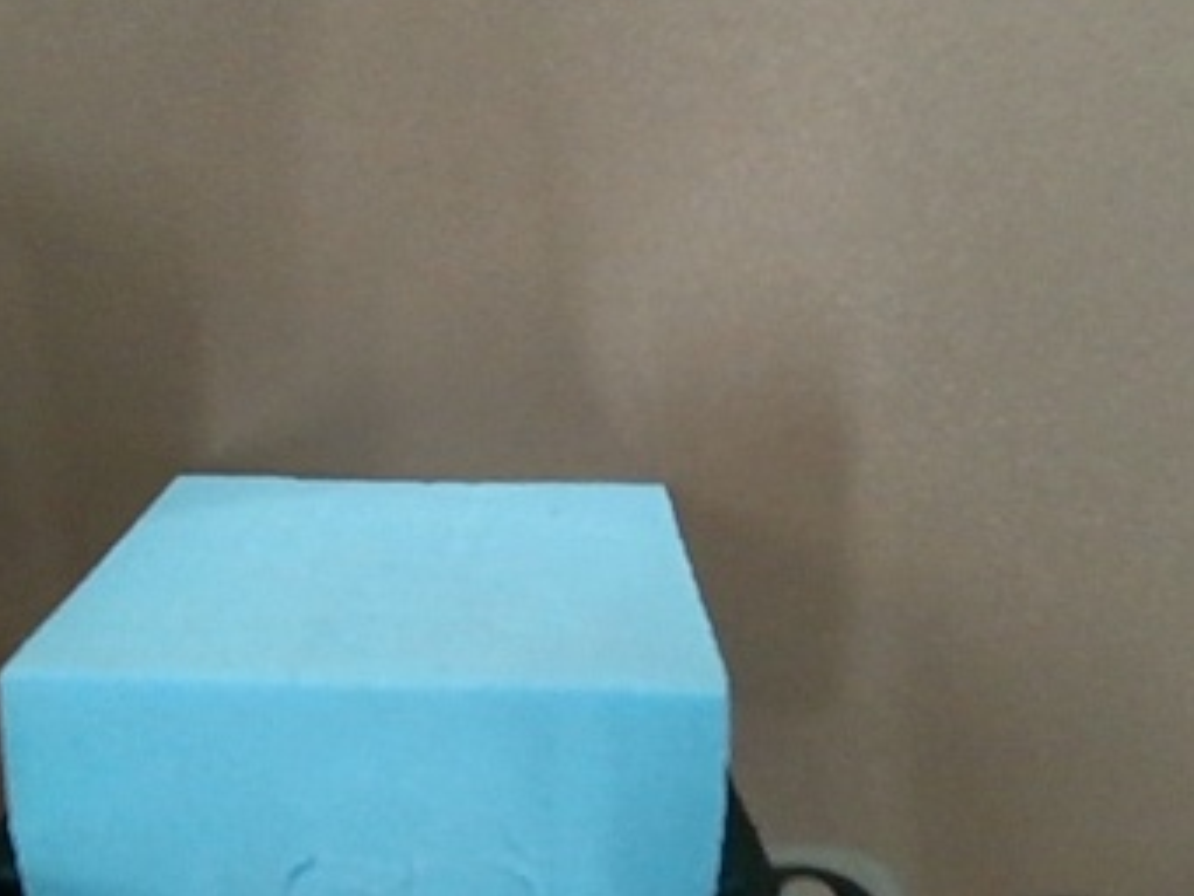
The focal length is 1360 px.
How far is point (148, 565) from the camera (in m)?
0.134
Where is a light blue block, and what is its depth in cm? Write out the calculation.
Position in the image: (365, 757)
Opposite edges: (12, 801), (723, 801)
Span in pixels = 723 − 12 = 711 px
Physical span ≈ 5.7 cm
Distance from the camera = focal length × physical span ÷ span in pixels = 1360 × 5.7 ÷ 711 = 10.9 cm
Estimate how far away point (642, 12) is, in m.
0.158
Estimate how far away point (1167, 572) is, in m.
0.162
